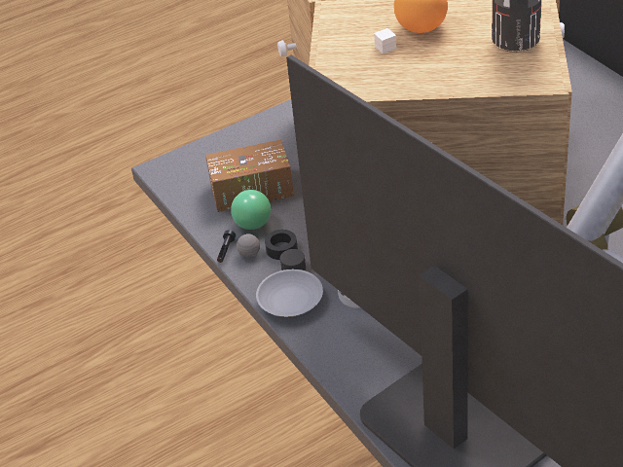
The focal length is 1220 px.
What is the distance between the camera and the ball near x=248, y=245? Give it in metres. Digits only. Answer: 1.85
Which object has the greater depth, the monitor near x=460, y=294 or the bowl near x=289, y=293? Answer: bowl
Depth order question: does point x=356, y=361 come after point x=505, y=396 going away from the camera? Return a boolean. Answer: true
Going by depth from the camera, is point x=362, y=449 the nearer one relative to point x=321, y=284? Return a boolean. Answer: false
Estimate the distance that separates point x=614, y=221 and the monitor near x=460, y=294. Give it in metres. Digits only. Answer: 0.38
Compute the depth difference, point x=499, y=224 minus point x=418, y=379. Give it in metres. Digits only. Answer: -0.37
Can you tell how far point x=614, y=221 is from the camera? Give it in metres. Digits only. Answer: 1.66
